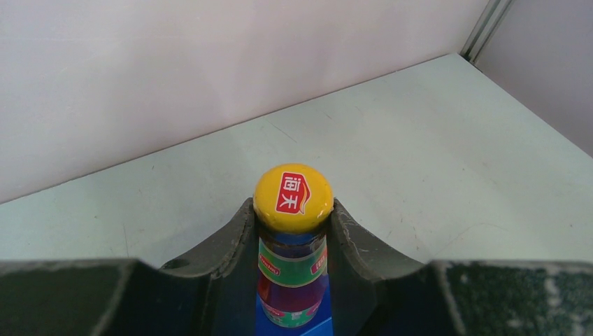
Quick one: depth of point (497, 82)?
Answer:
Around 624 millimetres.
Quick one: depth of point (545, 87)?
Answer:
Around 550 millimetres.
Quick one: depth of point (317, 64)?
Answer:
Around 474 millimetres.
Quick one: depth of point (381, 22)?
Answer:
Around 472 millimetres.
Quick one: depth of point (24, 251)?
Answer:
Around 349 millimetres.
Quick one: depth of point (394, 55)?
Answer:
Around 547 millimetres.
